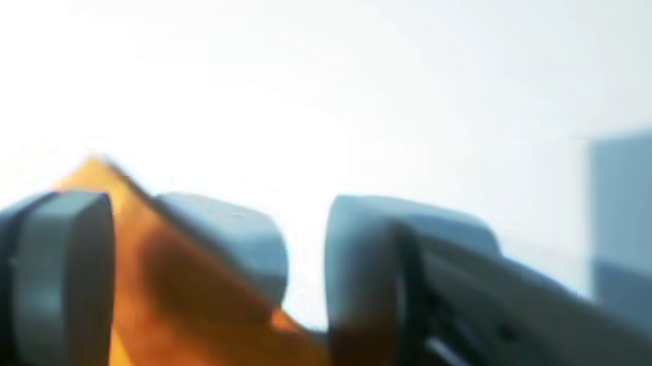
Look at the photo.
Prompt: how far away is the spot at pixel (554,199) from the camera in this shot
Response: 10.5 cm.

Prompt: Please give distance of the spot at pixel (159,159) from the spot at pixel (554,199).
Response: 6.6 cm.

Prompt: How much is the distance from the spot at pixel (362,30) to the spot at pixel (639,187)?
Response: 4.8 cm.

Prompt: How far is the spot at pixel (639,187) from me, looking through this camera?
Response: 10.4 cm.

